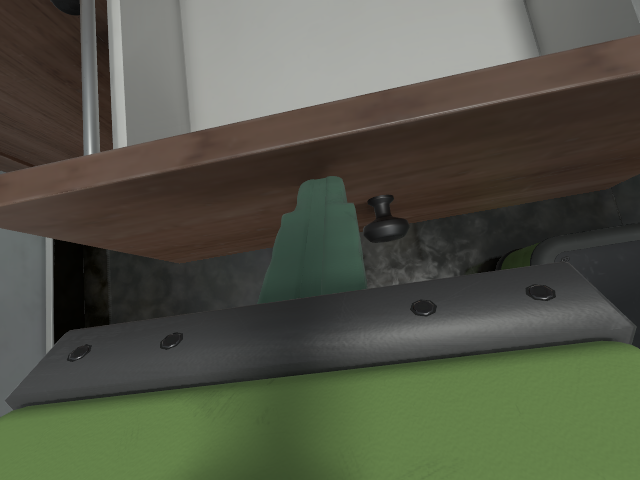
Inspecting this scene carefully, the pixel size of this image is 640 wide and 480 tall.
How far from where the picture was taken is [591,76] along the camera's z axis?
151 mm

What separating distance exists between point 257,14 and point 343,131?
34.0 centimetres

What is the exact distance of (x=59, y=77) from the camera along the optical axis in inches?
19.68

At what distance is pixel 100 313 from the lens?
101.0cm

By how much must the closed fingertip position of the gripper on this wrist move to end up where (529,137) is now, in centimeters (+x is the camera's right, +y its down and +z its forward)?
(11.2, -3.6, 1.4)

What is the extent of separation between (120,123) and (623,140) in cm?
35.2

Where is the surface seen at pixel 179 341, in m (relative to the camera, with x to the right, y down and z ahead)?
(-0.028, 0.020, 0.073)

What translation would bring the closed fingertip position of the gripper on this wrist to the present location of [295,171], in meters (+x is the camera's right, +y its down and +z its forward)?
(-0.016, -0.017, 0.012)

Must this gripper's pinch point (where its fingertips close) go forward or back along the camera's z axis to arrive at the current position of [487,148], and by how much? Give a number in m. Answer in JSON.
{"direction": "forward", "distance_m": 0.020}

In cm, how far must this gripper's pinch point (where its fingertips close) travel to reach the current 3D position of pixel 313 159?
2.2

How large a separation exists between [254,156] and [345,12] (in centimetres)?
31.8

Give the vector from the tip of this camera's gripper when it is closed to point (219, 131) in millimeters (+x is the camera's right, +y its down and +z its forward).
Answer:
(-50, -31, -12)

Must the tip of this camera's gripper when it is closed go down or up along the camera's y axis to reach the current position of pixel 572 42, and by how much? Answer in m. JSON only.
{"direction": "up", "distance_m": 0.149}

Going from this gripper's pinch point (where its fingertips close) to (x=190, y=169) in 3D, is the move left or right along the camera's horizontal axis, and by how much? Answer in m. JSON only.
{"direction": "left", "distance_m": 0.065}

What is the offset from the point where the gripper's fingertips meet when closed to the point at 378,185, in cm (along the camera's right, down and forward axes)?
(3.6, -1.6, 5.7)

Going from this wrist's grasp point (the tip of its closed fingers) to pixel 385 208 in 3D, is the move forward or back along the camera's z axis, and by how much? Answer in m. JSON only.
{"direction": "forward", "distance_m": 0.083}

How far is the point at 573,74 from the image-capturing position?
15.2cm

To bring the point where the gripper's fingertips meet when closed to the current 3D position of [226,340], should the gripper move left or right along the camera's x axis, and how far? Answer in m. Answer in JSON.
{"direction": "left", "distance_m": 0.021}

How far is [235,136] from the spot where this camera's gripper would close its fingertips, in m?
0.053

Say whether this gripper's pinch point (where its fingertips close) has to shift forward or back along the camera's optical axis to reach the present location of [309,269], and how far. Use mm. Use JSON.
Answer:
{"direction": "back", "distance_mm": 76}
